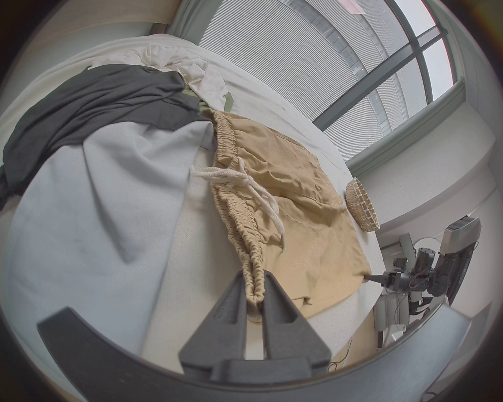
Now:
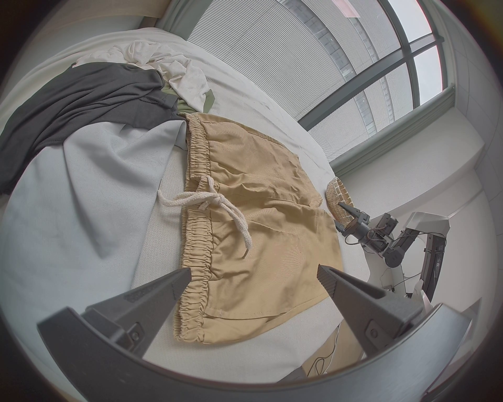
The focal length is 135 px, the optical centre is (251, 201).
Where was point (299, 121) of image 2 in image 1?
[313, 121]
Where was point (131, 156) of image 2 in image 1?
[157, 157]
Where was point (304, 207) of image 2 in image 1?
[326, 206]
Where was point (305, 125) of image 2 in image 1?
[320, 125]
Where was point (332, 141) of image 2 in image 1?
[347, 141]
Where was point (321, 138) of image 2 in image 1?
[336, 139]
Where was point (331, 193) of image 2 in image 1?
[350, 194]
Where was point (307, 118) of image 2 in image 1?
[322, 118]
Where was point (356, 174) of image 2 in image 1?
[372, 174]
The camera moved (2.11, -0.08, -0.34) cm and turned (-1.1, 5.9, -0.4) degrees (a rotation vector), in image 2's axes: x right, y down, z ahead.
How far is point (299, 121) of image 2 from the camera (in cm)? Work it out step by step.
Match in image 1: (313, 121)
Lens distortion: too large to triangulate
Estimated depth: about 131.5 cm
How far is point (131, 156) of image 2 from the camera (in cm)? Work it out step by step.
Match in image 1: (157, 157)
Lens distortion: too large to triangulate
Estimated depth: about 11.8 cm
